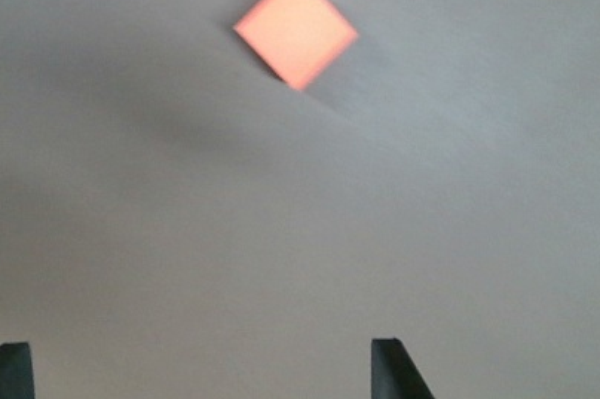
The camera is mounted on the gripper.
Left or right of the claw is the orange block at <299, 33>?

right

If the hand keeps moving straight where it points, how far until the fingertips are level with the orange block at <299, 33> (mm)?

259

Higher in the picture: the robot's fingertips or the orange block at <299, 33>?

the orange block at <299, 33>

